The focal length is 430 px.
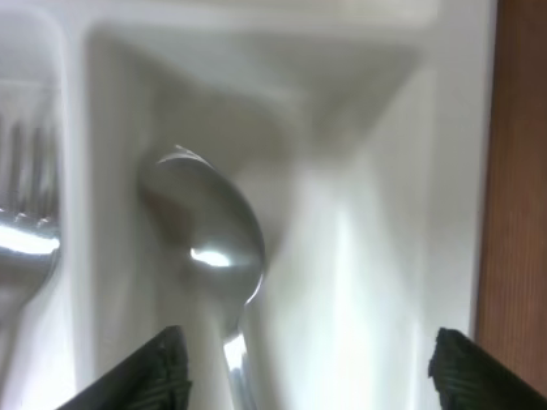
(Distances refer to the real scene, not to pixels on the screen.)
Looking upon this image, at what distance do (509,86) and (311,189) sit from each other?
10.8cm

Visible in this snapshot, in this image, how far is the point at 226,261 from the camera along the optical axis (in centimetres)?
17.1

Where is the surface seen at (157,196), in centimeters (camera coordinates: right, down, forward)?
(-4.2, -0.3, 15.7)

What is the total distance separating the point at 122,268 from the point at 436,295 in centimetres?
10.1

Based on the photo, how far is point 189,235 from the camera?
0.165 meters

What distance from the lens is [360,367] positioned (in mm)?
175

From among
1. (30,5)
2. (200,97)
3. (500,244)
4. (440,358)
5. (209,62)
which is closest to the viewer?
(440,358)

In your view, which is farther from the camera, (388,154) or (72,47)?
(388,154)

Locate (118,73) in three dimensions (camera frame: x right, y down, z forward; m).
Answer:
(-0.043, -0.037, 0.120)

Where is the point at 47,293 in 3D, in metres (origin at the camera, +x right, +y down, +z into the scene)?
(-0.081, 0.032, 0.160)

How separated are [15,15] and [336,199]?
12.4 cm

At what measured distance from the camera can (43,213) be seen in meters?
0.153

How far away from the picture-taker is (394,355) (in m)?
0.149

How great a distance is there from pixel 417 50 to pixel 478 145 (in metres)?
0.037

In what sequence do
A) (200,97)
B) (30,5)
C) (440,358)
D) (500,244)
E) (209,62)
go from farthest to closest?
(500,244) → (200,97) → (209,62) → (30,5) → (440,358)

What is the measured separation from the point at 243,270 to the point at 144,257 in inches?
1.52

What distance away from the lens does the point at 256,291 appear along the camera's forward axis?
17.5 cm

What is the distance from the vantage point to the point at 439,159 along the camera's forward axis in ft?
0.437

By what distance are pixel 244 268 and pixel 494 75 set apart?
0.143m

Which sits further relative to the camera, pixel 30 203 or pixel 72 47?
pixel 30 203

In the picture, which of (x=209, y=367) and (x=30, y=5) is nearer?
(x=30, y=5)

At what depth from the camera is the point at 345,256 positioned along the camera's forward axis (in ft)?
0.595

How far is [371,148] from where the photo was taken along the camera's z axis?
16.4cm
